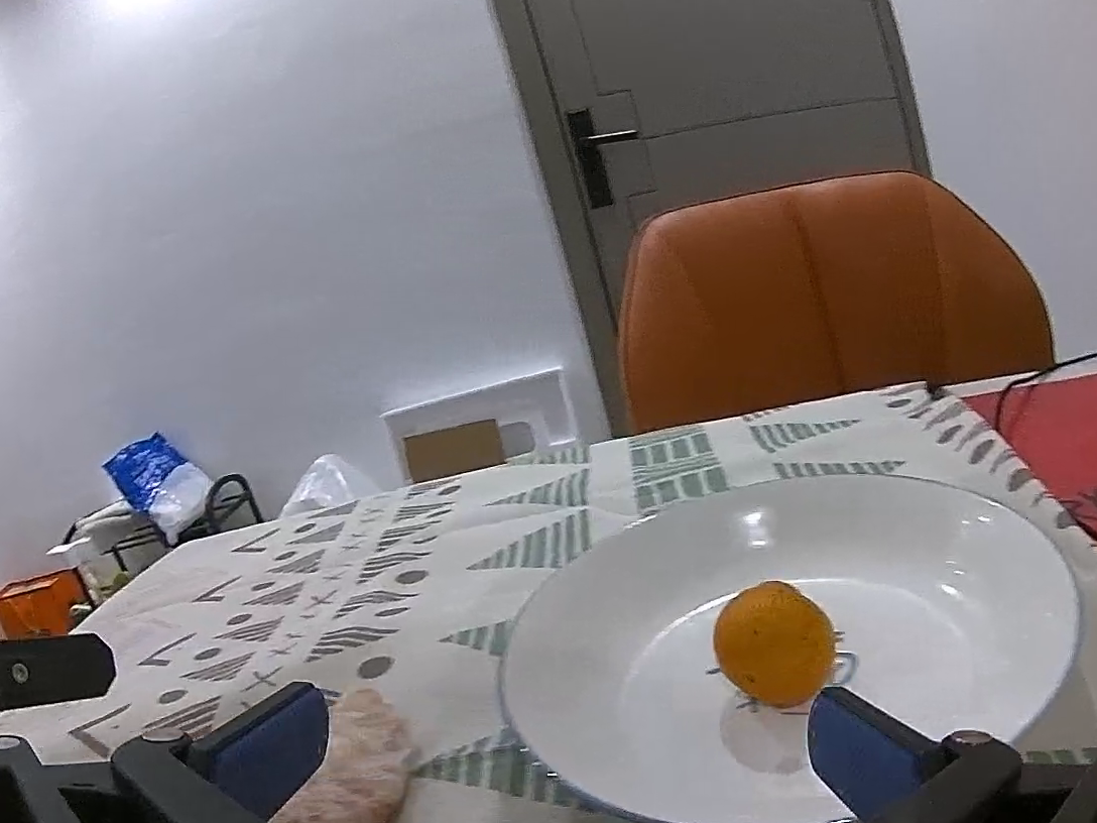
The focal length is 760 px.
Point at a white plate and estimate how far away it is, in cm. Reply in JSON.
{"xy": [954, 606], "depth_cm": 25.3}
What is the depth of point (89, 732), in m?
0.347
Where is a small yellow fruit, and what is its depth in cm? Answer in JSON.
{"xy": [774, 637], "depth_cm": 23.9}
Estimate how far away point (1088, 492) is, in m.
0.322
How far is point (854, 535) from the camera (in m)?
0.303
